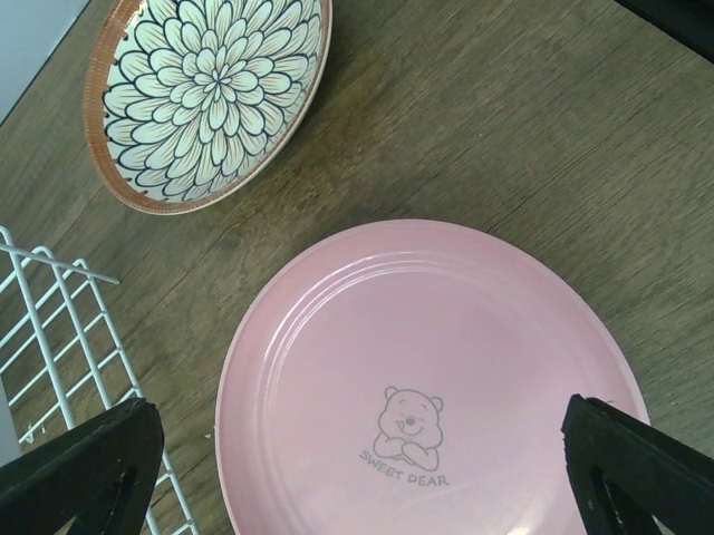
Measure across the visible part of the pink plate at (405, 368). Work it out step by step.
Actual span ≈ 18.9 cm
Edges: (222, 377), (633, 377)
Span in the image = 633 - 222 = 411 px
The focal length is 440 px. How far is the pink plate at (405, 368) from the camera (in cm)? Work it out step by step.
Depth = focal length × actual span / span in the image = 440 × 18.9 / 411 = 20.2 cm
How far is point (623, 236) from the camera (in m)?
0.200
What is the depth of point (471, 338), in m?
0.206
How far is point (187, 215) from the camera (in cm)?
31.5
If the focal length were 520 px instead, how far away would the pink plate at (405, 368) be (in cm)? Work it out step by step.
Depth = focal length × actual span / span in the image = 520 × 18.9 / 411 = 23.9 cm
